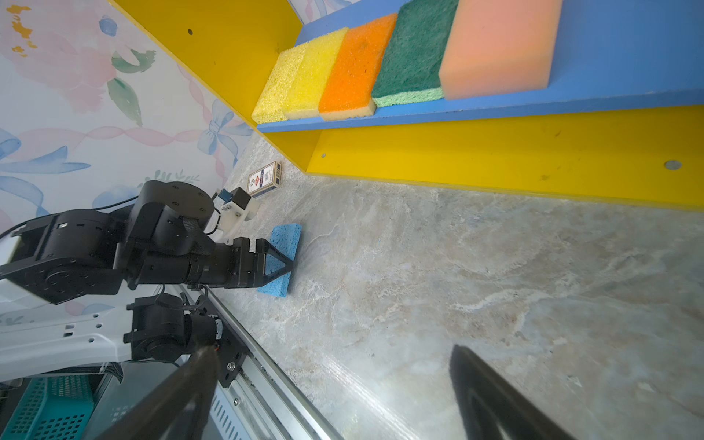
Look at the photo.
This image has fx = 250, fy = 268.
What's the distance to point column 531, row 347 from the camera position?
The camera is 24.0 cm from point column 531, row 347.
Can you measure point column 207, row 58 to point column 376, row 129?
Best guess: 26.8 cm.
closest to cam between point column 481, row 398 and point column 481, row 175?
Point column 481, row 398 is nearer the lens.
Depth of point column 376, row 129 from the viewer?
It's roughly 43.1 cm from the lens.
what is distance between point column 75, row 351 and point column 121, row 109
That's roughly 44.9 cm.
